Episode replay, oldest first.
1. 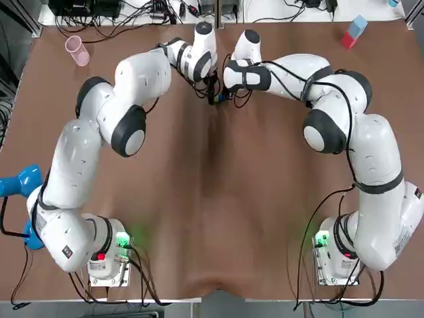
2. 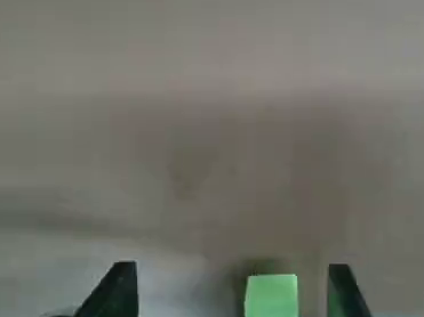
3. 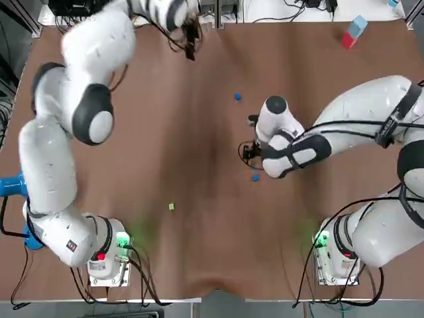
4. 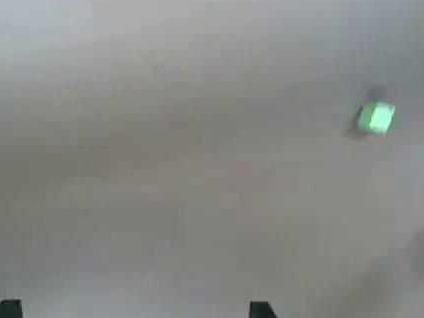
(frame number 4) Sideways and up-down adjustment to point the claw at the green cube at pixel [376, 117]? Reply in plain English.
Go 0.218 m right and 0.085 m up.
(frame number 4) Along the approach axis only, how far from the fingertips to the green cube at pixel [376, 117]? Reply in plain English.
0.236 m ahead.
